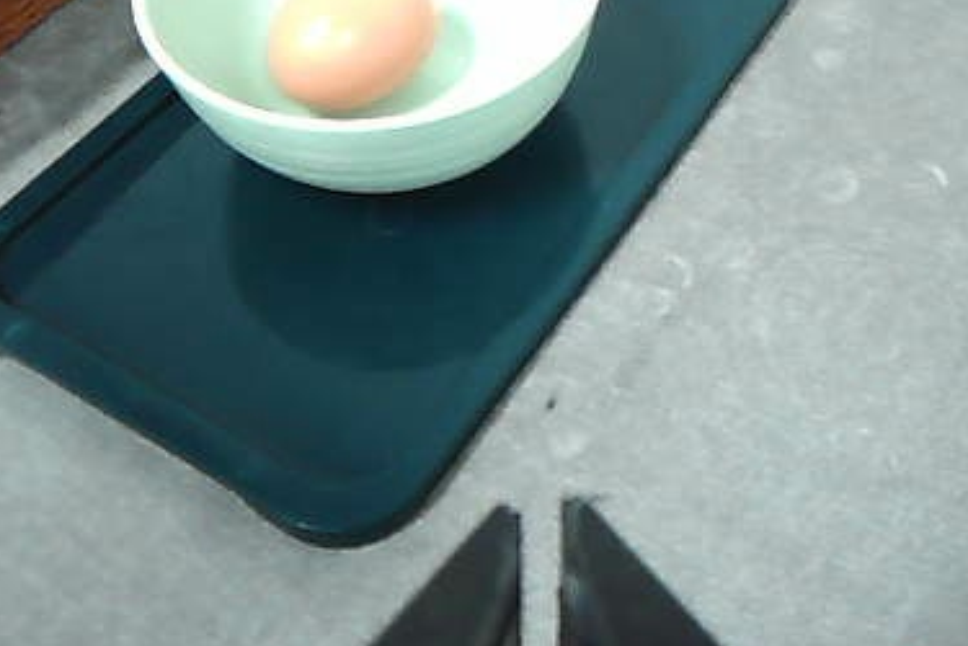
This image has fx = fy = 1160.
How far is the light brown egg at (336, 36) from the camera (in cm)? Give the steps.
Actual size ≈ 5.0 cm
Edge pixels: (269, 36), (434, 36)
Apparent size = 434 - 269 = 165 px
Depth = focal length · actual size / apparent size = 1160 · 5.0 / 165 = 35.2 cm
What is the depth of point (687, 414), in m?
0.315
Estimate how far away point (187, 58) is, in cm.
33.2
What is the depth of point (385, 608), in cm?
28.4
